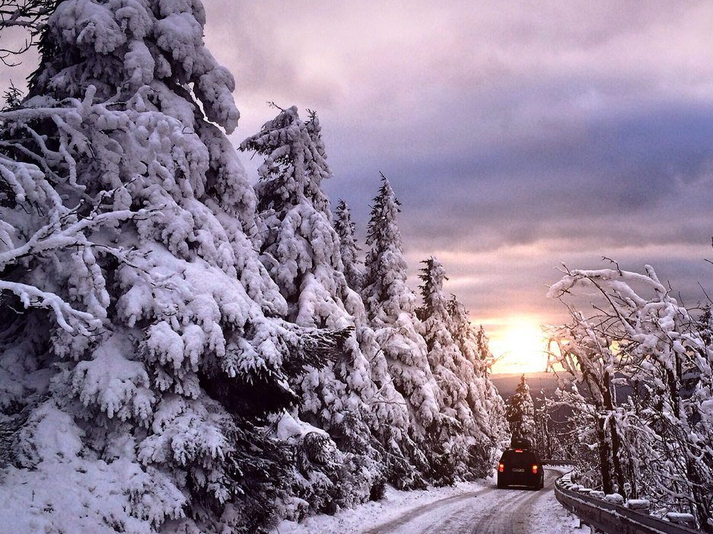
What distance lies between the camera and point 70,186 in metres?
9.19

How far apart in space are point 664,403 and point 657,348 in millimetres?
762

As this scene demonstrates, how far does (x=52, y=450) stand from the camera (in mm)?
7641

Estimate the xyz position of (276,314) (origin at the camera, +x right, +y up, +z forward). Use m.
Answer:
(-1.63, -1.03, 11.60)

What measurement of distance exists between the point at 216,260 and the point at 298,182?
398 inches

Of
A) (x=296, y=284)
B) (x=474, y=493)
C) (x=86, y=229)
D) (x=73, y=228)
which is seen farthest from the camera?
(x=474, y=493)

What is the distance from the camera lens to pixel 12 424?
794 centimetres

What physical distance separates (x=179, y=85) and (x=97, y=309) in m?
5.41

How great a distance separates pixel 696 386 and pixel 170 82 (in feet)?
35.2

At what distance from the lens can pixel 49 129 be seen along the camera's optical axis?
1030 cm

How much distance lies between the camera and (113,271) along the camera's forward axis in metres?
9.47

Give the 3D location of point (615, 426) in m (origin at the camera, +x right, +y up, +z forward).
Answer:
(5.44, -3.34, 10.64)

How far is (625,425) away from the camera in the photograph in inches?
344

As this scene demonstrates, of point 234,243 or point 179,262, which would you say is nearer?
point 179,262

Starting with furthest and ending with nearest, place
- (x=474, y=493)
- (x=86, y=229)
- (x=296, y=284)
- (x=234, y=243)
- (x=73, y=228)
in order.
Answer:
1. (x=474, y=493)
2. (x=296, y=284)
3. (x=234, y=243)
4. (x=86, y=229)
5. (x=73, y=228)

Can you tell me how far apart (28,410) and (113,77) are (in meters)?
5.92

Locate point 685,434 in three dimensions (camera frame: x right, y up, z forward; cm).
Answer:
(412, -209, 625)

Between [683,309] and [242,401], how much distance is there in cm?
700

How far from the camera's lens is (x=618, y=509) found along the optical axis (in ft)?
27.4

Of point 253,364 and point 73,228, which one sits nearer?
point 73,228

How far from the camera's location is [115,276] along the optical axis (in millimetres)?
9193

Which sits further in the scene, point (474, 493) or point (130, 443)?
point (474, 493)

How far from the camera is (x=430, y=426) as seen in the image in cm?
2848
